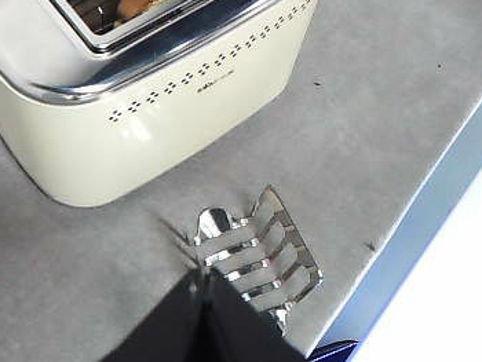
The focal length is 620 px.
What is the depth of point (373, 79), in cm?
59.3
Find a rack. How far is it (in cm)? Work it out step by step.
Pixel: (258, 258)
Opposite edges: (218, 207), (291, 309)
Size in pixels = √((291 - 218)² + (309 - 207)²) = 125 px
Real size ≈ 10.0 cm
Distance from the camera = focal length · real size / size in pixels = 620 · 10.0 / 125 = 49.6 cm
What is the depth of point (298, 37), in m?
0.481
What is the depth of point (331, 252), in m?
0.511
